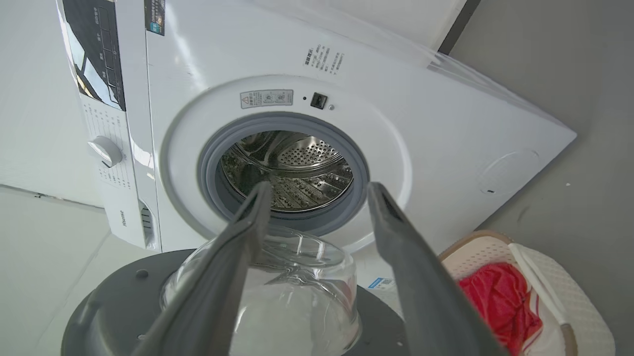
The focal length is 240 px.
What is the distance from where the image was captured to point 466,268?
0.510 metres

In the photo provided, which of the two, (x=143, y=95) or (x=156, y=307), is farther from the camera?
(x=143, y=95)

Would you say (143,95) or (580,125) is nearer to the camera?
(143,95)

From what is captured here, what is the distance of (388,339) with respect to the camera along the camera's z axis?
0.333 metres

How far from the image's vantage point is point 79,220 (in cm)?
114.6

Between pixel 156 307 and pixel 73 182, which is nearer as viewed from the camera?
pixel 156 307

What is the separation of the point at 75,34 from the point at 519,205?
2.750 feet

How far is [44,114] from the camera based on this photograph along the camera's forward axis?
35.25 inches

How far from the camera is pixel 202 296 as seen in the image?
6.2 cm

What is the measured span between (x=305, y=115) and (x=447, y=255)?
1.312 feet

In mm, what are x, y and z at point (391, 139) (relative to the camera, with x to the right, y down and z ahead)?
(135, -64, 429)

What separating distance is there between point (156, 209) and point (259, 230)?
0.532m

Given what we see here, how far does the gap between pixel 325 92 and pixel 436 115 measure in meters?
0.177

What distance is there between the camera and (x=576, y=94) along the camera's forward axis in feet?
1.481

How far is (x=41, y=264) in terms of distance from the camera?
98.7 cm

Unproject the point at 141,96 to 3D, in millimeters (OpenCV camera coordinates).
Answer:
(-261, -121, 364)

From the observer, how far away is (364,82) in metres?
0.346

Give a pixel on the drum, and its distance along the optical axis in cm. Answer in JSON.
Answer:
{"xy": [292, 168], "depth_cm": 95.0}
